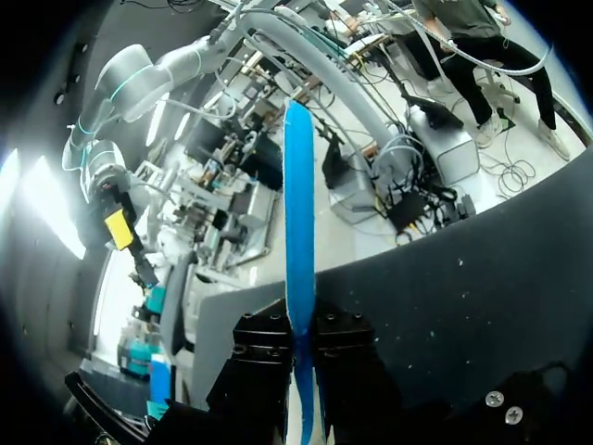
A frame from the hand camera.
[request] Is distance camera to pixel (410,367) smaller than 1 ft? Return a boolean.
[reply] True
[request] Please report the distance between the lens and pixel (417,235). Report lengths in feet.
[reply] Approximately 2.6 ft.
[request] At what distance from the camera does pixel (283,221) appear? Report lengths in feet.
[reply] The camera is 6.3 ft from pixel (283,221).
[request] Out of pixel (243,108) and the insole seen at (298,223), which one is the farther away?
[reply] Pixel (243,108) is further.
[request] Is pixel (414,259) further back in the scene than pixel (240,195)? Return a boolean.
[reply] False
